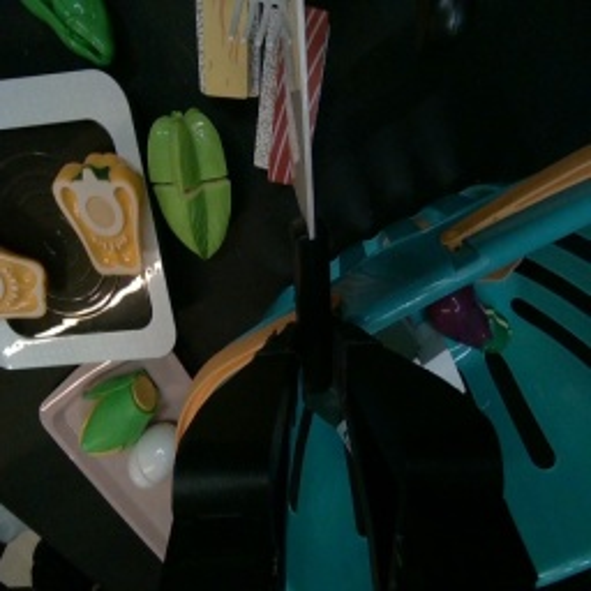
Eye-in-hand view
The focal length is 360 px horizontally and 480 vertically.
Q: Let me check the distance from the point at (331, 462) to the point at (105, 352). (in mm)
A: 198 millimetres.
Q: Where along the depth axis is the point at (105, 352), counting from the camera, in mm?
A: 288 millimetres.
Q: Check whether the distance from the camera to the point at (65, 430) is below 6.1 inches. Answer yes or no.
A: No.
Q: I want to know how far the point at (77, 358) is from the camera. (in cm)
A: 29.1 centimetres.
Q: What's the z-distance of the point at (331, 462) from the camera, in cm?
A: 31.0 centimetres.
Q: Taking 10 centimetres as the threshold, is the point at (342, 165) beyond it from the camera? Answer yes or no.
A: Yes.
